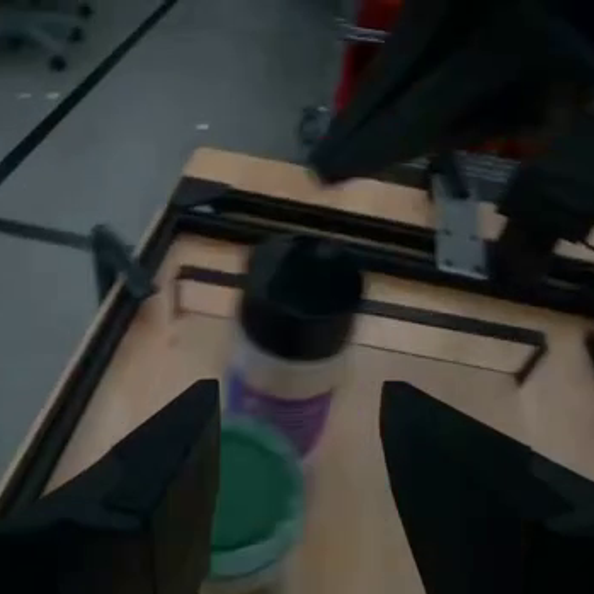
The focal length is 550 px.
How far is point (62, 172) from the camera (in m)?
2.068
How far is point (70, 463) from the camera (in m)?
0.404
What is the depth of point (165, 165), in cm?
216.3
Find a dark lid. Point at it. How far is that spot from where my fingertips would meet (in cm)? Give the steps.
Where the fingertips would meet: pixel (303, 408), depth ≈ 11.0 cm
Dark lid: pixel (303, 279), depth ≈ 19.0 cm
Forward = object depth - fingertip depth = 19.0 - 11.0 = 8.0 cm
Right of the fingertips ≈ 0.8 cm
Down from the fingertips ≈ -3.0 cm
Distance = √(forward² + right² + down²) = √(8.0² + 0.8² + (-3.0)²) = 8.6 cm
